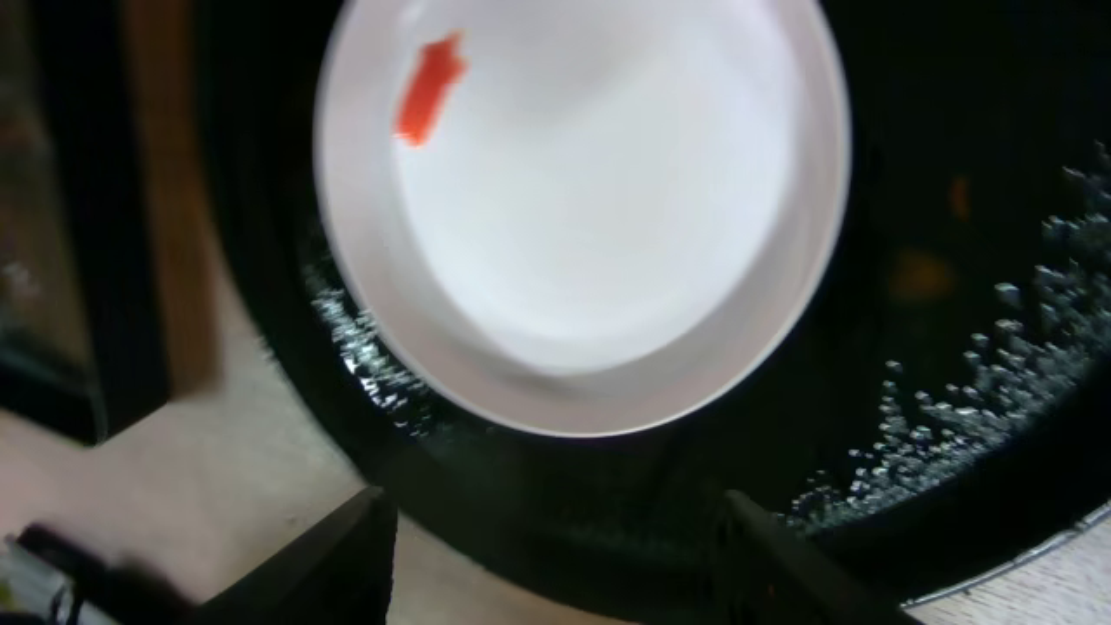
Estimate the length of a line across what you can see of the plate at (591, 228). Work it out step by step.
Physical span ~ 19.4 cm
Edge pixels: (323, 218), (841, 218)
Span in pixels = 841 - 323 = 518 px
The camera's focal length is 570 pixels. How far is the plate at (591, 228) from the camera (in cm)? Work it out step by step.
Distance from the camera = focal length * physical span / span in pixels = 570 * 19.4 / 518 = 21.3 cm
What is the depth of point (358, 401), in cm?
27.4
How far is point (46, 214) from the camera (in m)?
0.34
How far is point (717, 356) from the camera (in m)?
0.20
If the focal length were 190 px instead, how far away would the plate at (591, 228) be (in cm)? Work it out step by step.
Distance from the camera = focal length * physical span / span in pixels = 190 * 19.4 / 518 = 7.1 cm
